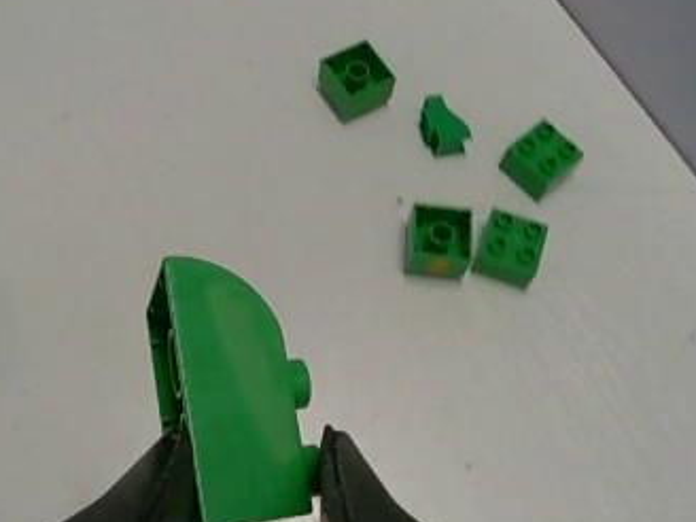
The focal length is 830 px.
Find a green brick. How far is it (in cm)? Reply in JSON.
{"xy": [542, 155], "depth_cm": 45.9}
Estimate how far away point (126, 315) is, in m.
0.43
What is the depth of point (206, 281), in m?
0.15
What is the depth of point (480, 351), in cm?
43.5
